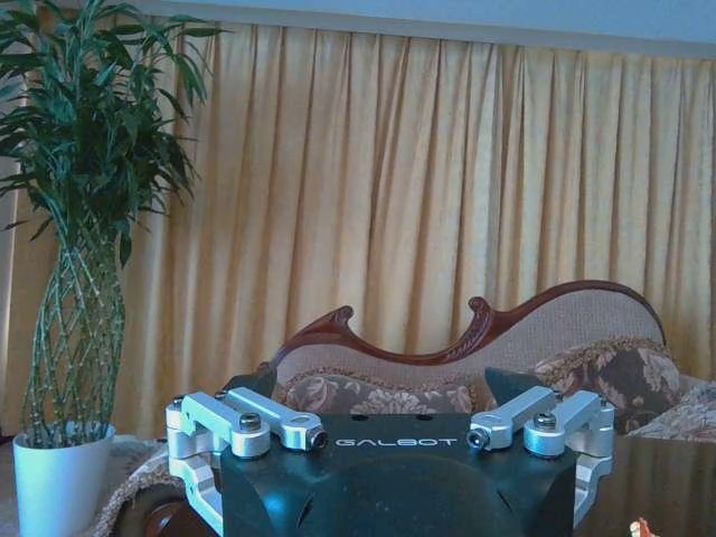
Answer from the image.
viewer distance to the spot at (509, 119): 244 centimetres
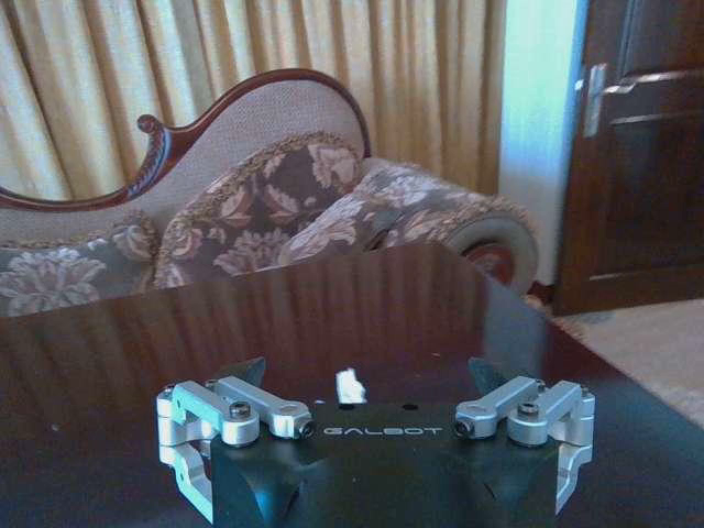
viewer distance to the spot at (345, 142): 152 centimetres
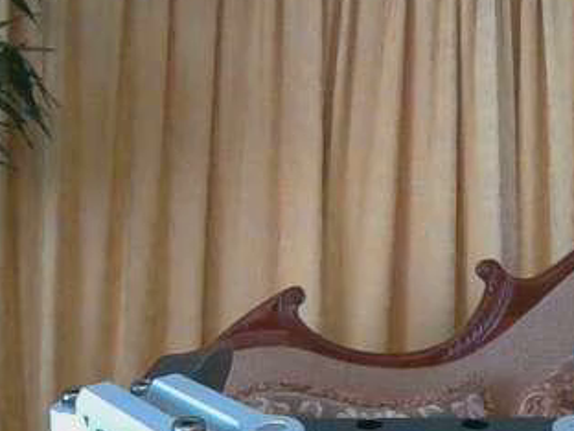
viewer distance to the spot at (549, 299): 202 centimetres
